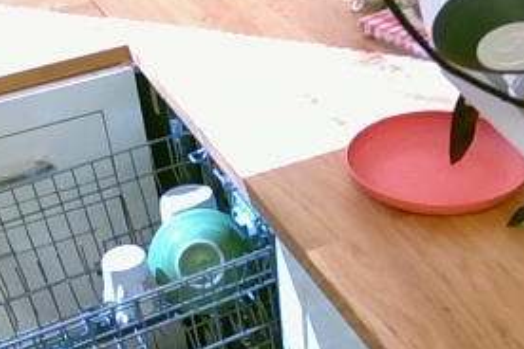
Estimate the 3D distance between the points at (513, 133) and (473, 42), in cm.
19.5
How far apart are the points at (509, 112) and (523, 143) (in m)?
0.028
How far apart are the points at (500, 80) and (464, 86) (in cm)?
4.3
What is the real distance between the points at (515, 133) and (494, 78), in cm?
5.0
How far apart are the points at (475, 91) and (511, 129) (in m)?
0.047
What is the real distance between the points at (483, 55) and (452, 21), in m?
0.032
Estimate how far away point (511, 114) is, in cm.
62.3
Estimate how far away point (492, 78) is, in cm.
62.1
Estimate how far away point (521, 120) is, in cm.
61.6
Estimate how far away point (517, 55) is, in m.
0.471
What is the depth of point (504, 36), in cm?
45.6
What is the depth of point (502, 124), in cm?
63.8
